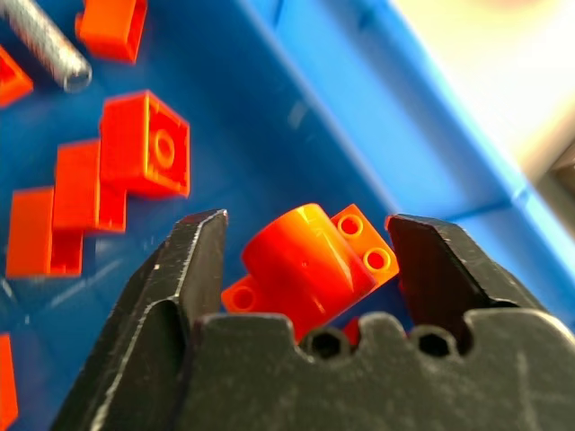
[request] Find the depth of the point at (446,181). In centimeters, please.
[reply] 13 centimeters
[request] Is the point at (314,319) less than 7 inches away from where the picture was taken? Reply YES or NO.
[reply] YES
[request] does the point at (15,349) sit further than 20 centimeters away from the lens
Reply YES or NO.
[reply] NO
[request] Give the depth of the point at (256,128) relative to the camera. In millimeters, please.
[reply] 157 millimeters
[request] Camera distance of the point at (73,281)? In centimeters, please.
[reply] 14 centimeters
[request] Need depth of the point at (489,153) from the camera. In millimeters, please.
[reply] 116 millimeters
